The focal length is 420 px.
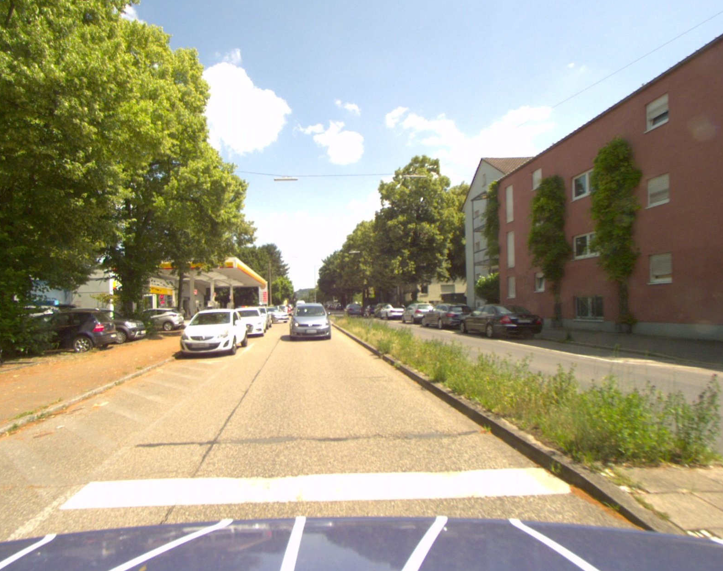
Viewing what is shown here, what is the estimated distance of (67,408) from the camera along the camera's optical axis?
20.6 ft

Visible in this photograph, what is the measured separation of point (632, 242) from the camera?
17.8 metres

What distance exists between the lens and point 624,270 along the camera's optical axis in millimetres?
17796

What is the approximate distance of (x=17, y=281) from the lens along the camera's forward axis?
10497mm

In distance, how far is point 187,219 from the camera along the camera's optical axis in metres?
18.6

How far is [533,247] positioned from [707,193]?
827 cm

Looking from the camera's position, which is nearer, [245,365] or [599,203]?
[245,365]

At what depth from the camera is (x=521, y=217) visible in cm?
2600

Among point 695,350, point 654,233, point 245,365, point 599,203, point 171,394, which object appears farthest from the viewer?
point 599,203

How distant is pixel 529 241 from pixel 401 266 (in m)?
19.8

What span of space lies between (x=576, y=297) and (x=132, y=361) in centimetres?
1933

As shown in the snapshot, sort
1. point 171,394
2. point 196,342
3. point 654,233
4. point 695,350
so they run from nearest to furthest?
1. point 171,394
2. point 196,342
3. point 695,350
4. point 654,233

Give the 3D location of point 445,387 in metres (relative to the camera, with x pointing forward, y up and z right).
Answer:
(7.19, -1.72, 1.32)

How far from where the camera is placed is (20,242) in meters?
11.0

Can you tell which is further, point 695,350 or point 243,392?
point 695,350

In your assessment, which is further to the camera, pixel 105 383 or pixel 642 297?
pixel 642 297

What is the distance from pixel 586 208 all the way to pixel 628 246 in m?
3.30

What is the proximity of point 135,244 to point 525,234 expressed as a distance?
21.2m

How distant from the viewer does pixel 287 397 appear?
7200 millimetres

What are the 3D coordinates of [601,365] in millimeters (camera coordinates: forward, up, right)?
(11541, -2071, 5928)

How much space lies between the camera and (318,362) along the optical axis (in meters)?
11.5

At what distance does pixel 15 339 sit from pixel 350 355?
32.1 ft

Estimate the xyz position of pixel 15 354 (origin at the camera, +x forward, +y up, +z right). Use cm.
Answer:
(1033, -193, -978)
